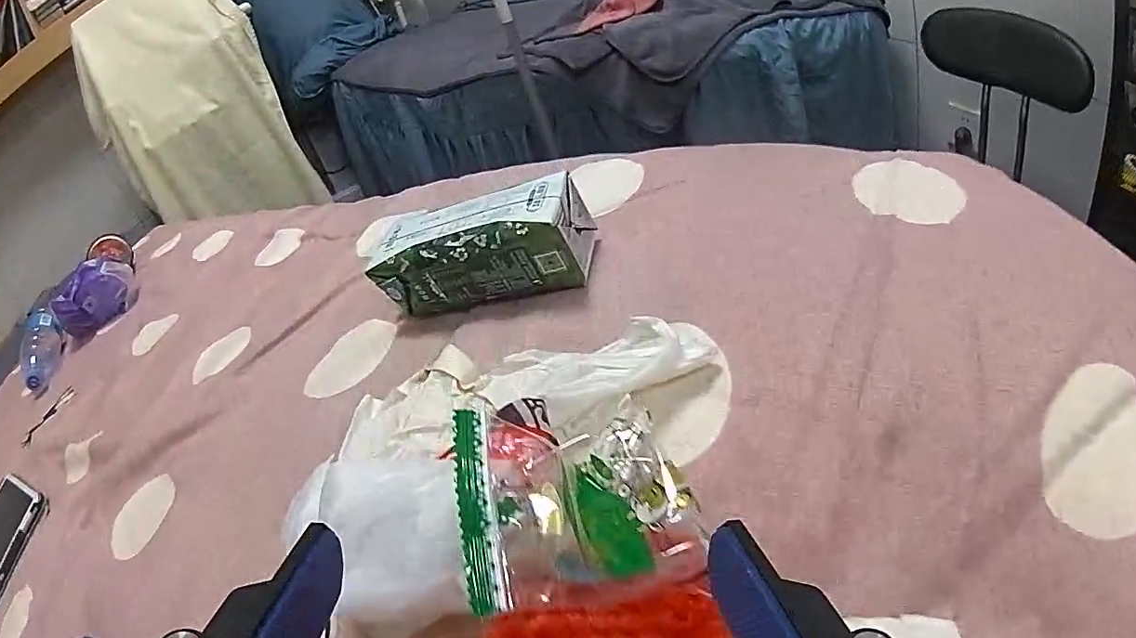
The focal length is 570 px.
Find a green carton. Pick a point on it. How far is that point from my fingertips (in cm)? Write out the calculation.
Where the fingertips would meet: at (531, 542), depth ≈ 12.9 cm
Green carton: at (526, 238), depth ≈ 26.9 cm
Forward = object depth − fingertip depth = 26.9 − 12.9 = 14.0 cm
Right of the fingertips ≈ -0.1 cm
Down from the fingertips ≈ -10.7 cm
Distance = √(forward² + right² + down²) = √(14.0² + (-0.1)² + (-10.7)²) = 17.6 cm
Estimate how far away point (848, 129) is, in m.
0.719
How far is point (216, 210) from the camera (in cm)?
125.5
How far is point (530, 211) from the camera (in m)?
0.268
